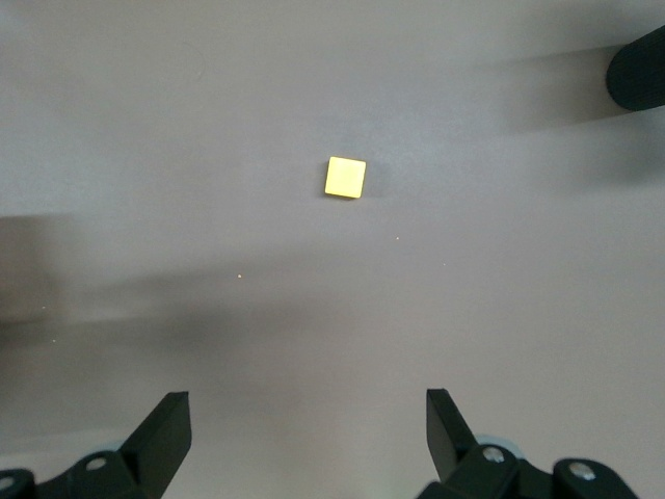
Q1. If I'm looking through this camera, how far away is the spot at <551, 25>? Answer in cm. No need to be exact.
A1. Looks like 56 cm.

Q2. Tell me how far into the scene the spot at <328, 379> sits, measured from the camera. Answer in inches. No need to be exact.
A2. Roughly 25 in from the viewpoint.

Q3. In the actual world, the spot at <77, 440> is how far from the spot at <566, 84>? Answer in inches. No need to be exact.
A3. roughly 37 in

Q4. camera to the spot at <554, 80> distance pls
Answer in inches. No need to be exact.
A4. About 22 in from the camera.

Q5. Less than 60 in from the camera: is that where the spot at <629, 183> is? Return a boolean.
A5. true

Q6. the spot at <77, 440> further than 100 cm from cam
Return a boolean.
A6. false

